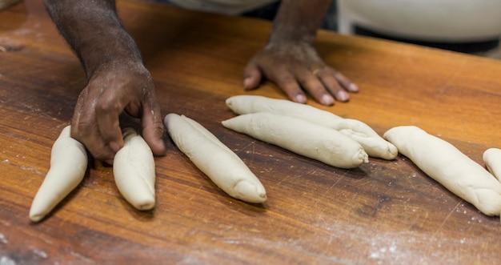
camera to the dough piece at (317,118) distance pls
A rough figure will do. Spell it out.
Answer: One hundred twelve centimetres
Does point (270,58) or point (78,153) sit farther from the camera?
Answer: Point (270,58)
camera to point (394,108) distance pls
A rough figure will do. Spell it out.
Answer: One hundred twenty centimetres
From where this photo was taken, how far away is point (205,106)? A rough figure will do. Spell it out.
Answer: One hundred nineteen centimetres
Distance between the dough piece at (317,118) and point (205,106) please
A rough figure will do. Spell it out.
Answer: Eighteen centimetres
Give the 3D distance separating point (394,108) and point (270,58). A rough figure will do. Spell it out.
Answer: Twenty-three centimetres
